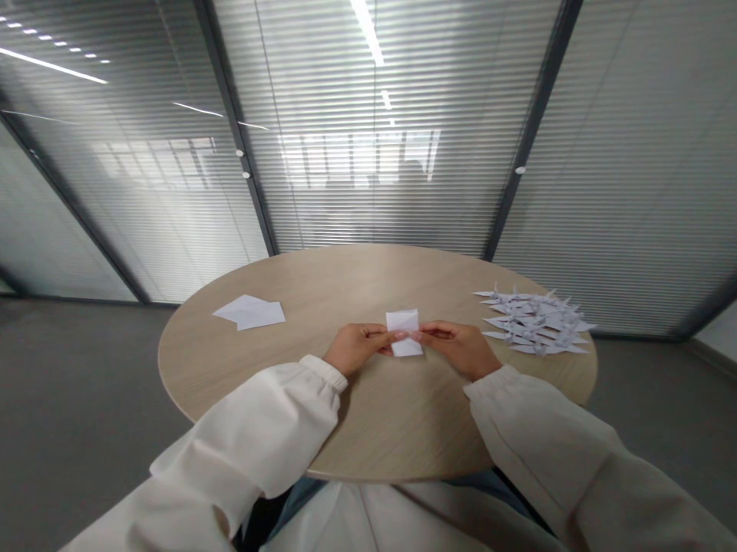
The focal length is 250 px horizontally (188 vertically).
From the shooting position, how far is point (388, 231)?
1964 millimetres

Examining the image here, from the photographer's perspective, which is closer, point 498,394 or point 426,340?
point 498,394

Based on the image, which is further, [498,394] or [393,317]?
[393,317]

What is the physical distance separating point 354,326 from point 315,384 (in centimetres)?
10.5

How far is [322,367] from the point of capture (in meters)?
0.286

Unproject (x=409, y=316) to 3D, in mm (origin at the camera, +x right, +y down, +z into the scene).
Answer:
(56, 73, 335)

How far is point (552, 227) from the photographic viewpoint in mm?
1083

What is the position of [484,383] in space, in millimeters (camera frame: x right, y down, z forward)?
(128, 158, 274)

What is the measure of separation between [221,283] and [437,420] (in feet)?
2.043

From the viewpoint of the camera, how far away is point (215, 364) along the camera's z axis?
0.367m

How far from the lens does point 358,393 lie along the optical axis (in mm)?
322

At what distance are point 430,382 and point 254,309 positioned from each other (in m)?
0.388

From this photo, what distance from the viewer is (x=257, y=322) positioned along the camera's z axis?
0.473 metres

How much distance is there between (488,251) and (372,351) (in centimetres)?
107.9

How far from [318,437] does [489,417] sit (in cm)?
17.7

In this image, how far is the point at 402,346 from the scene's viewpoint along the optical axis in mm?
343

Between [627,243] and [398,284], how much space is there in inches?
46.48

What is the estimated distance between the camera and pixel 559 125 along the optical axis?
0.877 m

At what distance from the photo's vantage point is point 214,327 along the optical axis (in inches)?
17.91

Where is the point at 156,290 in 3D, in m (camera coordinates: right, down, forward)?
(-1.621, 0.146, 1.826)
